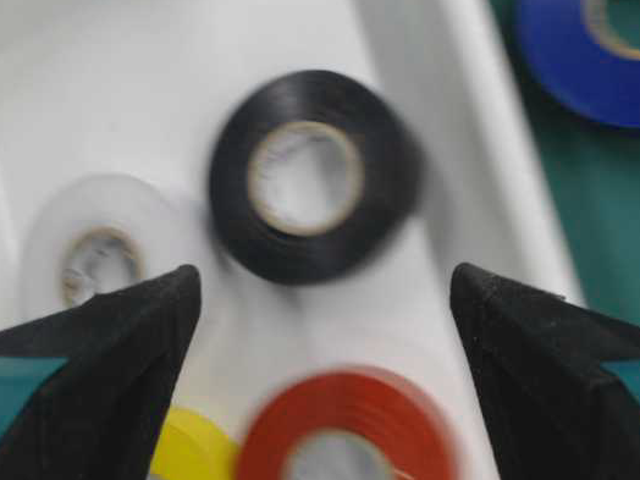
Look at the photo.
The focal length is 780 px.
From the camera's viewpoint, is the red tape seen at (343, 435) closer in than the case seen at (161, 65)? Yes.
Which is nearer to the camera, would you say: point (7, 341) or the yellow tape seen at (199, 456)? Answer in a sentence. Point (7, 341) is in front.
Estimate the distance that separates point (463, 360) and point (17, 393). (in cm) Tell me briefly. Around 18 centimetres.
